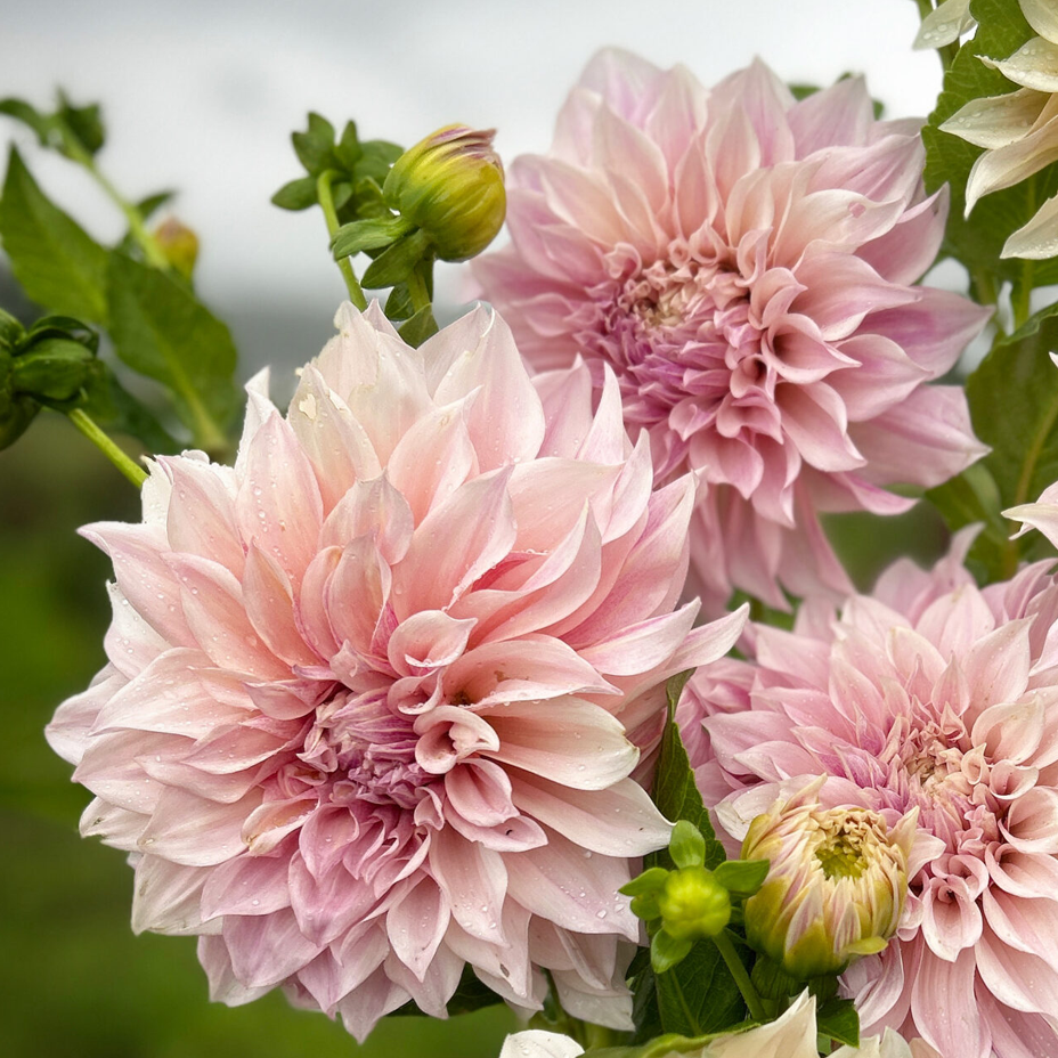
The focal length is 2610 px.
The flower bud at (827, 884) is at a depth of 683 mm.
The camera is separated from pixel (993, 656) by 753 mm.
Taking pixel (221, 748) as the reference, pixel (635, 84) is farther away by 154 mm.
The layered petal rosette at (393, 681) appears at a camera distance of 714 mm.
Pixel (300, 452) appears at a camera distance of 715 mm.
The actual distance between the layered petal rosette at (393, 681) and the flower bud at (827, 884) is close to 133 mm.
